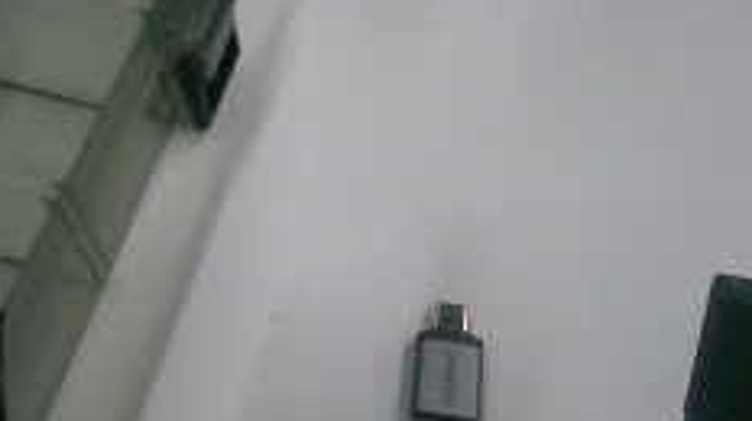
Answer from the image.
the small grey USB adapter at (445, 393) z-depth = 14.9 cm.
